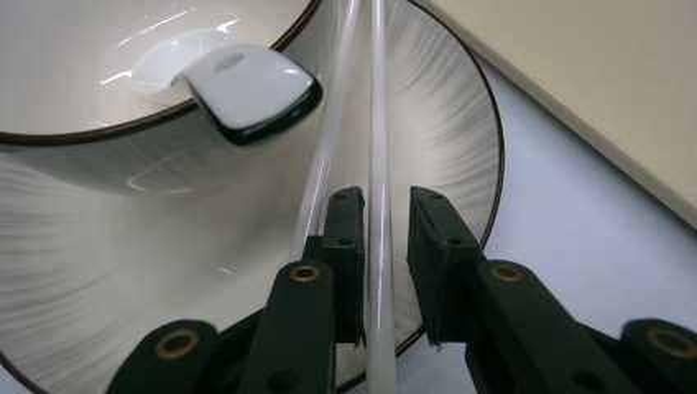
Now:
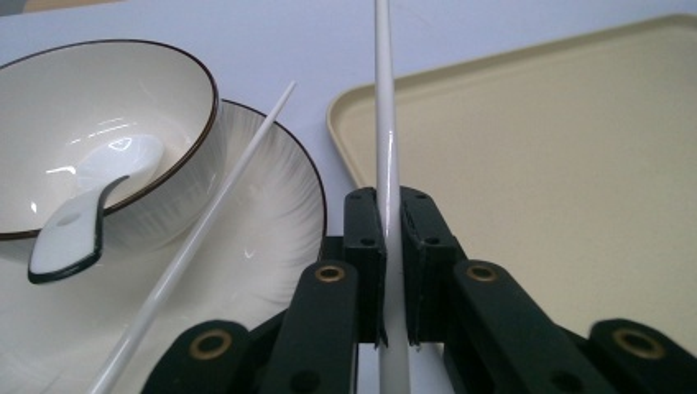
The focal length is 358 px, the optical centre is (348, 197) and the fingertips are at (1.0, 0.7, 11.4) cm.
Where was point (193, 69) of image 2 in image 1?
out of view
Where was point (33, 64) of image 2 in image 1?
out of view
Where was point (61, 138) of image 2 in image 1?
[106, 37]
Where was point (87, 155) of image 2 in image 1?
[145, 55]
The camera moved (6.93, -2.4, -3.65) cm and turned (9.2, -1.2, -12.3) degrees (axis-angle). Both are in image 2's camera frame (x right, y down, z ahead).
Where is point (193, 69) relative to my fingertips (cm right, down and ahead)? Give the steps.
Same point in image 1: out of view, so can't triangulate
Depth ≈ 17.3 cm
Right of the camera = (x - centre x) · depth / focal length = (193 - 348) · 17.3 / 358 = -7.5 cm
Down from the camera = (y - centre y) · depth / focal length = (69 - 197) · 17.3 / 358 = -6.2 cm
Offset = (right, down, depth) - fingertips = (-7.5, -6.2, 17.3) - (1.0, 0.7, 11.4) = (-8.5, -6.9, 5.9) cm
Between the fingers? no
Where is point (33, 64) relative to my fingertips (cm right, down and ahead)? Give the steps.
Same point in image 1: out of view, so can't triangulate
Depth ≈ 16.8 cm
Right of the camera = (x - centre x) · depth / focal length = (33 - 348) · 16.8 / 358 = -14.8 cm
Down from the camera = (y - centre y) · depth / focal length = (64 - 197) · 16.8 / 358 = -6.2 cm
Offset = (right, down, depth) - fingertips = (-14.8, -6.2, 16.8) - (1.0, 0.7, 11.4) = (-15.8, -6.9, 5.4) cm
Between the fingers? no
